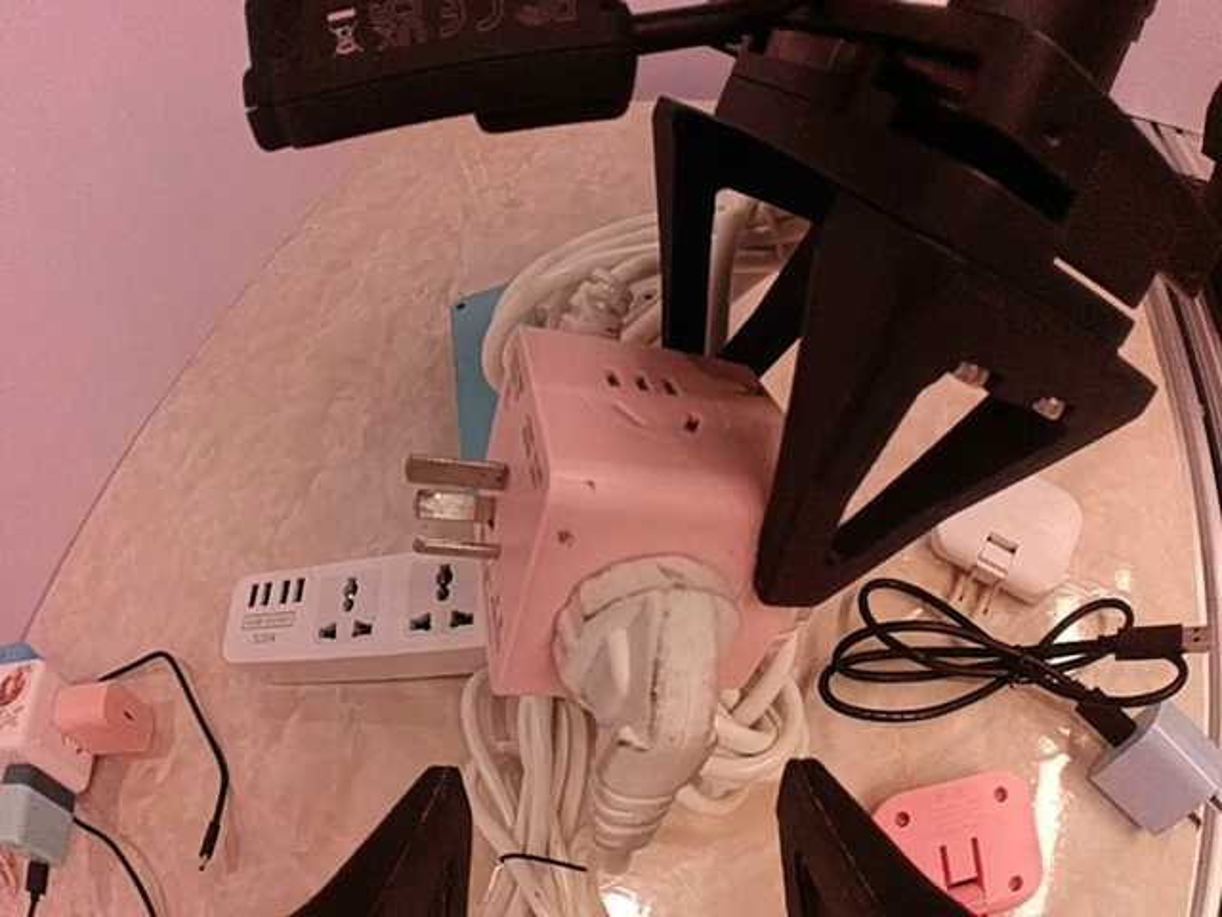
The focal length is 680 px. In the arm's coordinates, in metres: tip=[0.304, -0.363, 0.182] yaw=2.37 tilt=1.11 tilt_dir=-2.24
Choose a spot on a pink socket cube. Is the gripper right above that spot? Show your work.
Pink socket cube: at (104, 717)
Going straight down, the gripper lands at: (637, 804)
Gap right in the picture ≈ -0.287 m
Gap up in the picture ≈ 0.037 m
Picture right, in the arm's axes = (cos(yaw), sin(yaw)) = (cos(2.37), sin(2.37)) = (-0.717, 0.697)
Picture up, in the arm's axes = (-sin(yaw), cos(yaw)) = (-0.697, -0.717)
Move = gap right × picture right + gap up × picture up = -0.287 × (-0.717, 0.697) + 0.037 × (-0.697, -0.717) = (0.180, -0.227) m
Target = tip + move = (0.304, -0.363) + (0.180, -0.227) = (0.484, -0.590) m
Distance to move = √(0.180² + (-0.227)²) = 0.290 m
Lined up (within 0.02 m)? 0.290 ≥ 0.02, so no
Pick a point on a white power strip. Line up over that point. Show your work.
White power strip: at (375, 619)
Going straight down, the gripper lands at: (637, 804)
Gap right in the picture ≈ -0.135 m
Gap up in the picture ≈ 0.097 m
Picture right, in the arm's axes = (cos(yaw), sin(yaw)) = (cos(2.37), sin(2.37)) = (-0.717, 0.697)
Picture up, in the arm's axes = (-sin(yaw), cos(yaw)) = (-0.697, -0.717)
Move = gap right × picture right + gap up × picture up = -0.135 × (-0.717, 0.697) + 0.097 × (-0.697, -0.717) = (0.029, -0.164) m
Target = tip + move = (0.304, -0.363) + (0.029, -0.164) = (0.333, -0.527) m
Distance to move = √(0.029² + (-0.164)²) = 0.167 m
Lined up before the move (within 0.02 m)? 0.167 ≥ 0.02, so no
